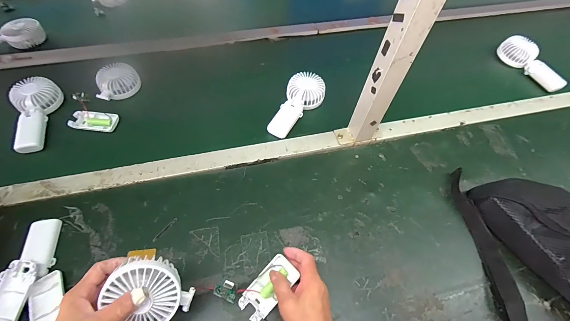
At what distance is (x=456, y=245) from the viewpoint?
484 mm

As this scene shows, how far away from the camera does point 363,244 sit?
477mm

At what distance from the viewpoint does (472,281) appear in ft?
1.49

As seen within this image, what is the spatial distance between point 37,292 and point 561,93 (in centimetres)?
114.3

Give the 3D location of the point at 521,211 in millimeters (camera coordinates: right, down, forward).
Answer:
(386, 83, 468)

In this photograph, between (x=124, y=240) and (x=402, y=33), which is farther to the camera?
(x=124, y=240)

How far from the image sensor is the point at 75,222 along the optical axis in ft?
1.50

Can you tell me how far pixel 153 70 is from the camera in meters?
0.63

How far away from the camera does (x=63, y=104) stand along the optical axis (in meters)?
0.59

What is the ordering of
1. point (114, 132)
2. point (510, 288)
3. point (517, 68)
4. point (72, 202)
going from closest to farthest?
point (510, 288) < point (72, 202) < point (114, 132) < point (517, 68)

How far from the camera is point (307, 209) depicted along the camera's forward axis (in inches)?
19.94

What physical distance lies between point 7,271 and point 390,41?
25.73 inches

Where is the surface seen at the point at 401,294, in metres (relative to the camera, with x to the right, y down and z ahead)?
(0.179, 0.207, 0.436)

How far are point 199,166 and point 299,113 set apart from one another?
23.9 centimetres

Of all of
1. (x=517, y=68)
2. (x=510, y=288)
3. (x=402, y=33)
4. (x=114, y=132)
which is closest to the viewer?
(x=402, y=33)

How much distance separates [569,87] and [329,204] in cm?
70.4

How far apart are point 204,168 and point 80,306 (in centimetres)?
28.1

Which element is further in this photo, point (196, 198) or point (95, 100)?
point (95, 100)

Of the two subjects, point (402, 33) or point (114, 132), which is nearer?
point (402, 33)

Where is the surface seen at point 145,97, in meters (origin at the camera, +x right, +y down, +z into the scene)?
(-0.331, -0.150, 0.632)

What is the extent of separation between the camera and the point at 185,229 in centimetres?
47.2

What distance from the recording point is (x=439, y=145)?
59.6cm

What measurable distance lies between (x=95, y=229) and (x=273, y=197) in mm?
311
